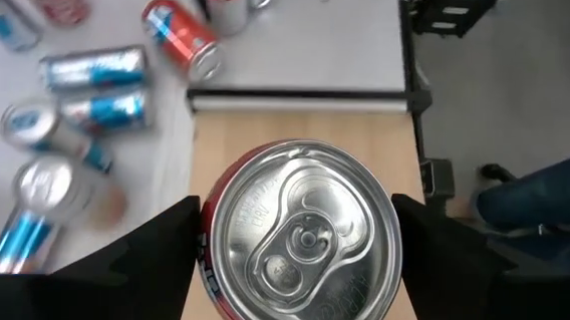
Width across the red canned beverage at (x=186, y=39), please. A rough figure will do. Tell me briefly.
Answer:
0.06 m, roughly.
The red canned beverage at (x=186, y=39) — how long is it? A rough figure will do. Tell me briefly.
Answer:
I'd say 0.13 m.
Range to the Coca-Cola can at (x=226, y=12)? A rough figure will do. Tell me briefly.
Answer:
Around 0.46 m.
How far from the camera would you say the red canned beverage at (x=186, y=39) is? A rough figure will do. Tell me briefly.
Answer:
Close to 0.42 m.
